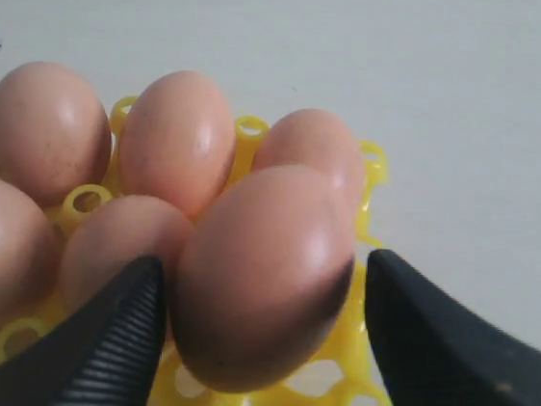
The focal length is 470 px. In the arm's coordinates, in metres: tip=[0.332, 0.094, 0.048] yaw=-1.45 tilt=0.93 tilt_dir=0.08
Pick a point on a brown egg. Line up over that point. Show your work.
Brown egg: pixel (266, 263)
Where the gripper would land: (263, 288)
Gap right in the picture ~ -0.002 m
Gap up in the picture ~ -0.002 m
Picture right, in the arm's axes = (cos(yaw), sin(yaw)) = (cos(-1.45), sin(-1.45)) = (0.121, -0.993)
Picture up, in the arm's axes = (-sin(yaw), cos(yaw)) = (0.993, 0.121)
Move = gap right * picture right + gap up * picture up = -0.002 * (0.121, -0.993) + (-0.002) * (0.993, 0.121) = (-0.002, 0.002) m
Goal = tip + move = (0.332, 0.094) + (-0.002, 0.002) = (0.330, 0.096) m
Distance to move = sqrt((-0.002)**2 + 0.002**2) = 0.003 m
Lined up before moving (within 0.02 m)? 0.003 < 0.02, so yes
